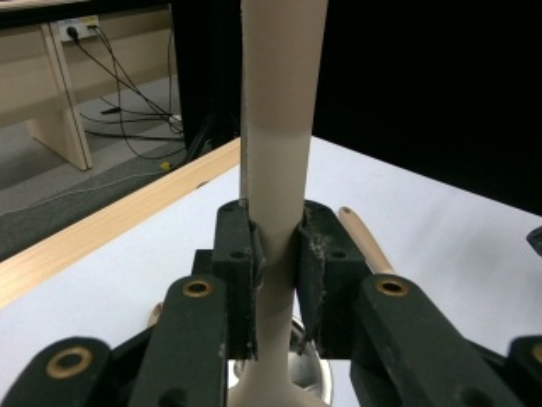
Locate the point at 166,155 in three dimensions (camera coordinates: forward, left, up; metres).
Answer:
(1.887, 0.546, 0.252)

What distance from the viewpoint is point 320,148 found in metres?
0.651

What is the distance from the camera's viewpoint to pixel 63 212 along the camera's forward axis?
147.9 cm

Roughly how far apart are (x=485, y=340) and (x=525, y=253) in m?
0.163

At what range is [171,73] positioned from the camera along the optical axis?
1.851 metres

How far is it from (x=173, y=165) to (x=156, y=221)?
1.391 m

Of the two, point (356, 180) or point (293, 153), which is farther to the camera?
point (356, 180)

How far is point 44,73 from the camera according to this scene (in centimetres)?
139.6

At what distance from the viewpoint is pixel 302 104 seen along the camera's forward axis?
0.081m

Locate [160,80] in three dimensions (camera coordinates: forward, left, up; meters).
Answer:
(1.928, 0.596, 0.658)

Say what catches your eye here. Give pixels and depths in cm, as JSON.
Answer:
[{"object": "handle", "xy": [273, 255], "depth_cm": 9.8}]

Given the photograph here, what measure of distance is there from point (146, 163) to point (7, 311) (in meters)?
1.541

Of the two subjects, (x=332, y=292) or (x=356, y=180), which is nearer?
(x=332, y=292)

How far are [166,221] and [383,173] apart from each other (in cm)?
34.3

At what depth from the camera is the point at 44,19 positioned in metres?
0.911

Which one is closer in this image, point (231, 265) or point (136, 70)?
point (231, 265)

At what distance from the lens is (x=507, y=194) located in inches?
43.17

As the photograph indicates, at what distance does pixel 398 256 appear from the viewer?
0.457 meters
